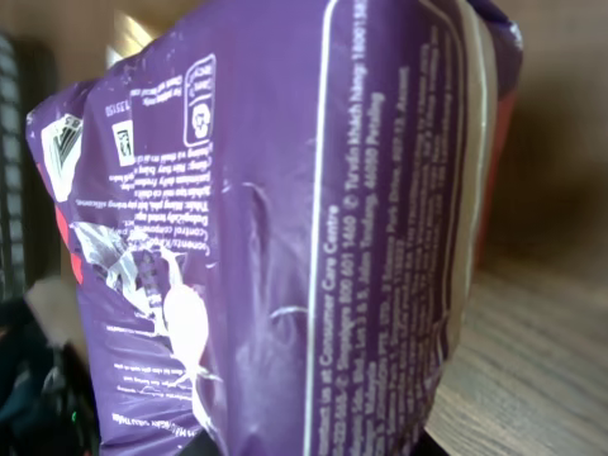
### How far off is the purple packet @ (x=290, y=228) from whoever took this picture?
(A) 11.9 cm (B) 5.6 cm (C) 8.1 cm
(B)

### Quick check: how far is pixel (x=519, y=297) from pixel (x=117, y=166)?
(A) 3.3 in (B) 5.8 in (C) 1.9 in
(B)

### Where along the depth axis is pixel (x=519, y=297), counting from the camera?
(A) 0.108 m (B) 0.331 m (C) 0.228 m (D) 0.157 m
(D)

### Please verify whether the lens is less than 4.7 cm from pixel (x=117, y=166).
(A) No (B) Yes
(A)

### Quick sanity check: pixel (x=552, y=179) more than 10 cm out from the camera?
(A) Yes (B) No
(A)

